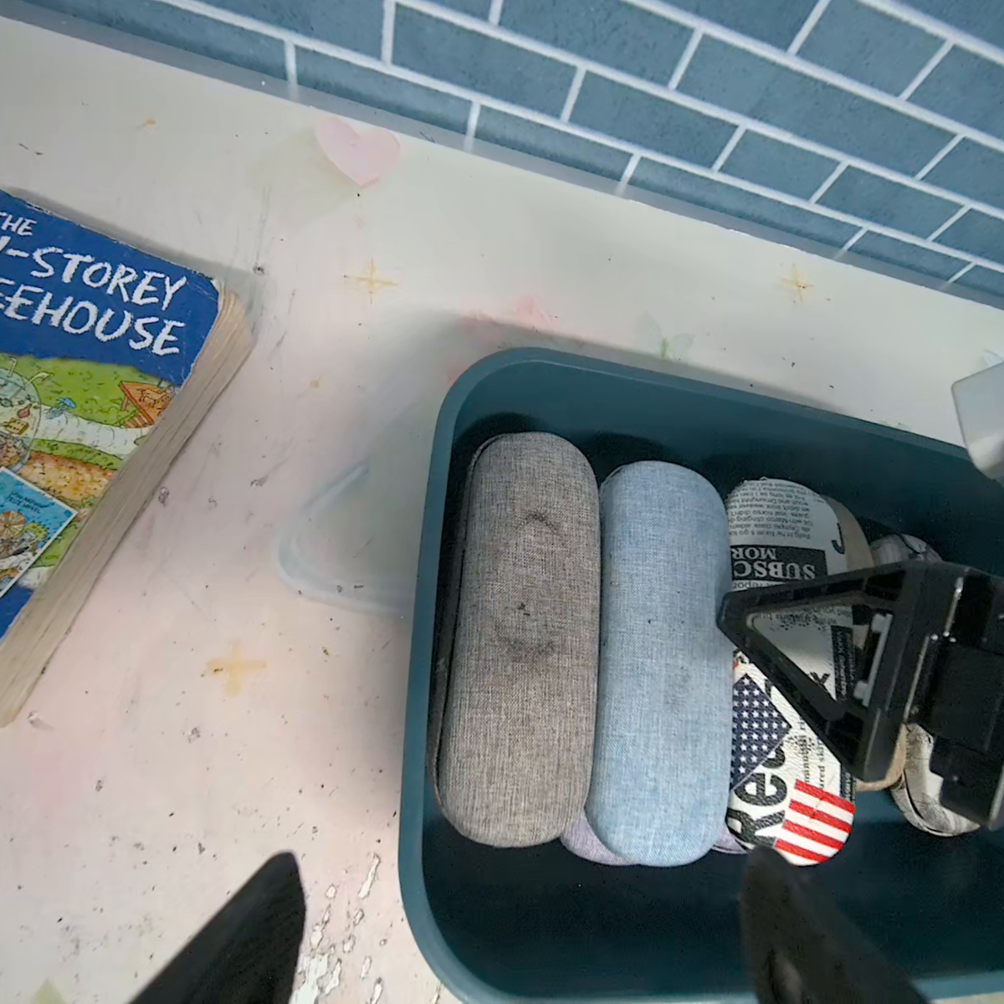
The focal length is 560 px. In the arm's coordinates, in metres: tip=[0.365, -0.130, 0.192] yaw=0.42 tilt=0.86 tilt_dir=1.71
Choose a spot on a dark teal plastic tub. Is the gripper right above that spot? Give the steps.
Dark teal plastic tub: pixel (995, 911)
Spot straight below the gripper: (426, 802)
Gap right in the image ≈ 0.297 m
Gap up in the image ≈ -0.059 m
Image right, in the arm's axes = (cos(yaw), sin(yaw)) = (cos(0.42), sin(0.42)) = (0.913, 0.408)
Image up, in the arm's axes = (-sin(yaw), cos(yaw)) = (-0.408, 0.913)
Move = gap right × image right + gap up × image up = 0.297 × (0.913, 0.408) + (-0.059) × (-0.408, 0.913) = (0.295, 0.067) m
New position = tip + move = (0.365, -0.130) + (0.295, 0.067) = (0.660, -0.063) m
Length of the move = √(0.295² + 0.067²) = 0.303 m
Lined up (within 0.02 m)? 0.303 ≥ 0.02, so no
